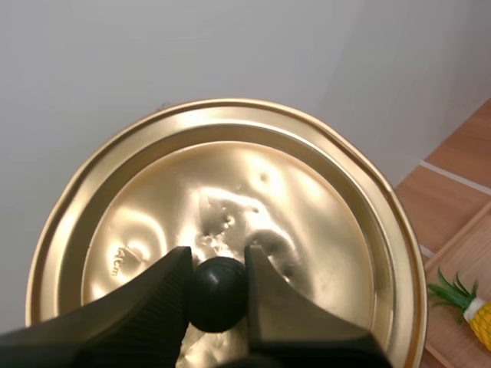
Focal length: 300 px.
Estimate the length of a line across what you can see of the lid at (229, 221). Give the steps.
Real span: about 15.8 cm
Edges: (58, 202), (417, 243)
Span in the image = sqrt((417 - 58)^2 + (243 - 202)^2) = 361 px
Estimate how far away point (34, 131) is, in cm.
24.0
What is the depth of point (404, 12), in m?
0.41
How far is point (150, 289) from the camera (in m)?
0.08
